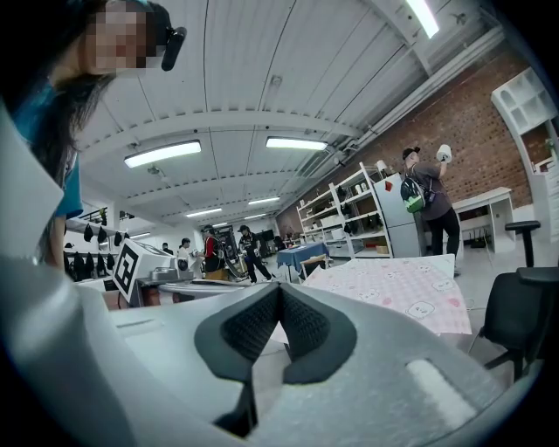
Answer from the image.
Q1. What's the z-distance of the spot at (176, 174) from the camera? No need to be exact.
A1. The range from the camera to the spot at (176, 174) is 8 feet.

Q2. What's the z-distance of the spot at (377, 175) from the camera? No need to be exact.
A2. The range from the camera to the spot at (377, 175) is 8 feet.

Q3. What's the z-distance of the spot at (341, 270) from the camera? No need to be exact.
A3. The range from the camera to the spot at (341, 270) is 3 feet.

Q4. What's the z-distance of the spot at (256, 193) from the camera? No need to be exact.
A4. The range from the camera to the spot at (256, 193) is 16 feet.

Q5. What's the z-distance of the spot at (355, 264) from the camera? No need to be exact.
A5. The range from the camera to the spot at (355, 264) is 3 feet.

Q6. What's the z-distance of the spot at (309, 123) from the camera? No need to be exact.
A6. The range from the camera to the spot at (309, 123) is 6 feet.

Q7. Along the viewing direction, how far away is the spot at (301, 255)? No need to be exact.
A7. The image puts the spot at (301, 255) at a depth of 7 feet.

